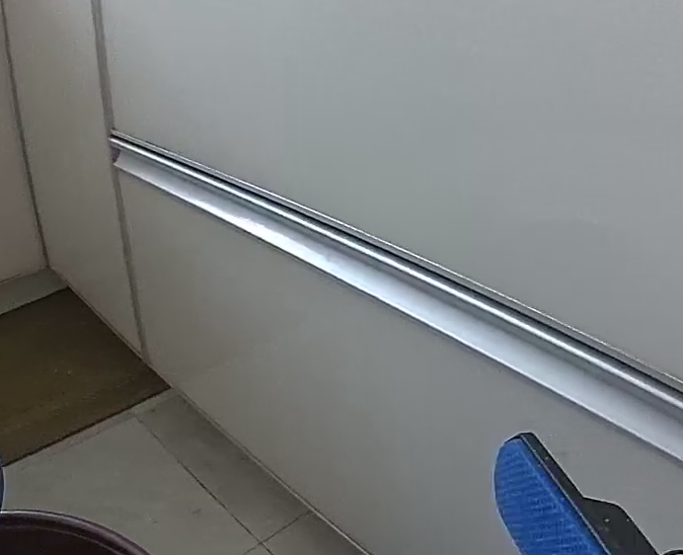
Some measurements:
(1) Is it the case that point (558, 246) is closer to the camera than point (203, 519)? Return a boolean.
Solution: True
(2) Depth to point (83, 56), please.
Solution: About 63.5 cm
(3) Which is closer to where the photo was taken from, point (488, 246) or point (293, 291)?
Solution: Point (488, 246)
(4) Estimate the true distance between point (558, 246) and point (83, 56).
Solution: About 58.0 cm
